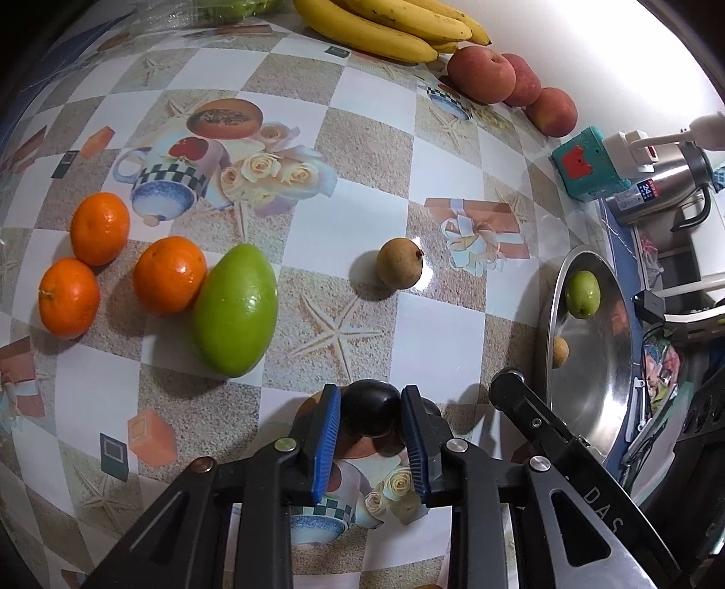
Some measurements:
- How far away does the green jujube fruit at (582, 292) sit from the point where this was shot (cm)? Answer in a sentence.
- I'd estimate 18.9 cm.
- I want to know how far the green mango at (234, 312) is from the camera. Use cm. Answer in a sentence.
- That's 9.4 cm.
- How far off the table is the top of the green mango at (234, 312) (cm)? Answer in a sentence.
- It reaches 3.3 cm.
